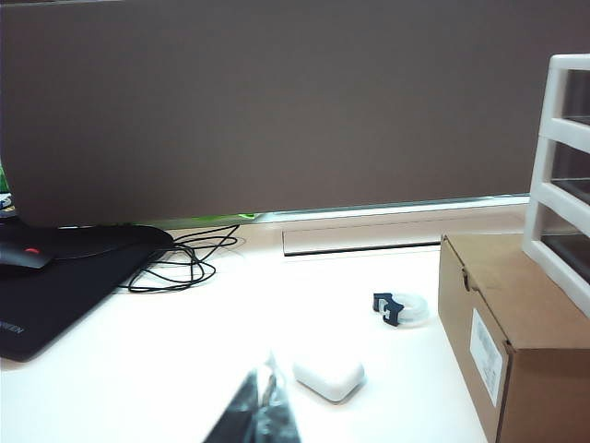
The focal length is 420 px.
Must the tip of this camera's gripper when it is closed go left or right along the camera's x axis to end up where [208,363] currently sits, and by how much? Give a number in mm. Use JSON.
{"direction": "left", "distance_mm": 76}

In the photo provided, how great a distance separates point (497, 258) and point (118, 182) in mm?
587

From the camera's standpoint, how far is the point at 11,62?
2.022 ft

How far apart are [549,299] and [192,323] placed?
328 millimetres

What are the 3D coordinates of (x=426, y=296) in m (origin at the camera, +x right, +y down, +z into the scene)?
(0.138, 0.083, 0.467)

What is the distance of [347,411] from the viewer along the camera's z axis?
323mm

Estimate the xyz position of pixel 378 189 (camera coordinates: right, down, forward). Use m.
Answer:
(0.127, -0.056, 0.704)

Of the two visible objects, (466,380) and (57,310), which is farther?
(57,310)

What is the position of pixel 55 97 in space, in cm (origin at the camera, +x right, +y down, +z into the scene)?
(-37.5, -19.0, 63.8)

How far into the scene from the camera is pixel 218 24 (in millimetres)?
599

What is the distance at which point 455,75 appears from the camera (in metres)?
0.63

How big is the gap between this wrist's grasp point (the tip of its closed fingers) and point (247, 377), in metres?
0.29

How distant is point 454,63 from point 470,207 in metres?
0.24

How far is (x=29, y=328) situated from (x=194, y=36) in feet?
1.42

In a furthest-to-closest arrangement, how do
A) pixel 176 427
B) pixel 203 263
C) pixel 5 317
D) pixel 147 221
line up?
pixel 147 221 → pixel 203 263 → pixel 5 317 → pixel 176 427

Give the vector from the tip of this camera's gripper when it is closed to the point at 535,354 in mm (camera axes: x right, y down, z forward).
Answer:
(146, 40, 153)

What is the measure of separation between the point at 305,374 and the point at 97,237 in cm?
43.0

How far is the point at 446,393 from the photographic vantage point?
335mm

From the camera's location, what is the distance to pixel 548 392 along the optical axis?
25.6 centimetres

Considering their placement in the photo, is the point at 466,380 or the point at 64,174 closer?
the point at 466,380

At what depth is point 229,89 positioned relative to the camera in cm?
63.7

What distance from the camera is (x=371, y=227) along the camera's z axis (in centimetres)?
66.1

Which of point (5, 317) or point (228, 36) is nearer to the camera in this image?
point (5, 317)

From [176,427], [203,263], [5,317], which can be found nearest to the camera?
[176,427]

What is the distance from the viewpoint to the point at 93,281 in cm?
50.2

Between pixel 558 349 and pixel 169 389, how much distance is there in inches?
11.42

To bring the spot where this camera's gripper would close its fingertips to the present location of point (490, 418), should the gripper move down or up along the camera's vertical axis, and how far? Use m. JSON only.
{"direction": "down", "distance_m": 0.094}
